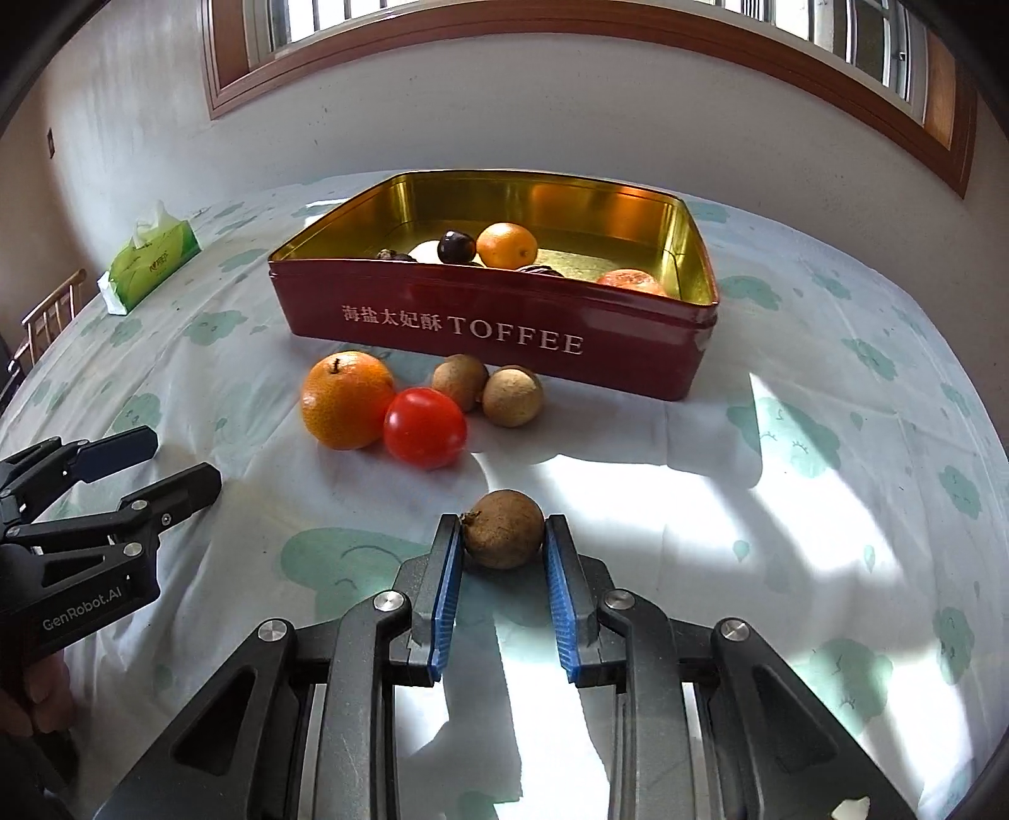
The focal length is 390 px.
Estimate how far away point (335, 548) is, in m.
0.127
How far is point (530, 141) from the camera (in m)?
0.481
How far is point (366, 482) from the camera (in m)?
0.144
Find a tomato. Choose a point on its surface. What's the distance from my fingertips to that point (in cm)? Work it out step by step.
Where the fingertips would meet: at (505, 534), depth ≈ 12.9 cm
Tomato: at (425, 425), depth ≈ 13.2 cm
Ahead = object depth − fingertip depth = 13.2 − 12.9 = 0.3 cm
Right of the fingertips ≈ -2.7 cm
Down from the fingertips ≈ -3.7 cm
Straight-line distance = √(ahead² + right² + down²) = √(0.3² + (-2.7)² + (-3.7)²) = 4.6 cm
